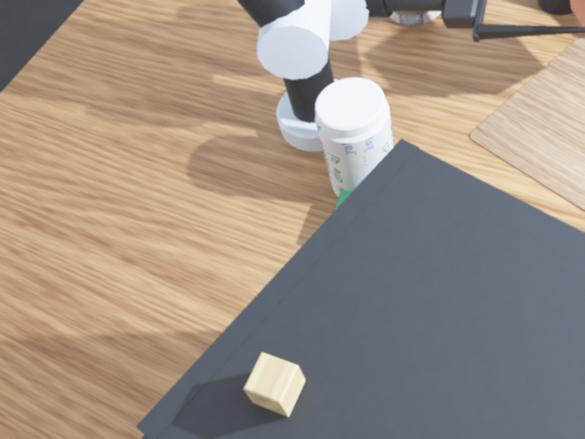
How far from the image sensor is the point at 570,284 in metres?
0.438

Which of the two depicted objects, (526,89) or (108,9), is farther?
(108,9)

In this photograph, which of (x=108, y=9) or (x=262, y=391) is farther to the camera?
(x=108, y=9)

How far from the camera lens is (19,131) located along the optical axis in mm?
1098

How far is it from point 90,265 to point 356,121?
39.9cm

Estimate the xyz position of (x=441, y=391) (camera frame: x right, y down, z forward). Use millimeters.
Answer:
(87, 101, 418)

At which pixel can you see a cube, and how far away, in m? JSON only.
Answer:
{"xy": [274, 384], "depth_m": 0.415}

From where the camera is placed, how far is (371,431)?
414 millimetres

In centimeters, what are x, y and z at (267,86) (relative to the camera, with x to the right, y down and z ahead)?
(-3.7, -19.4, 104.1)

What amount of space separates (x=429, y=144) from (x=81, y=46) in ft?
2.029

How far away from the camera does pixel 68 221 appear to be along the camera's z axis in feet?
3.196

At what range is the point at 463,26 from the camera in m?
0.826

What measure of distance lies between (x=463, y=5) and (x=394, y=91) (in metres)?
0.195

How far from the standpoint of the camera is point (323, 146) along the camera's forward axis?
2.707 ft

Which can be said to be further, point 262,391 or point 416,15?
point 416,15

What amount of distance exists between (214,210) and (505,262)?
1.752 ft

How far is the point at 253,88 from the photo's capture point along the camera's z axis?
104.5cm

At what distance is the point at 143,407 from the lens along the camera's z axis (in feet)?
2.617
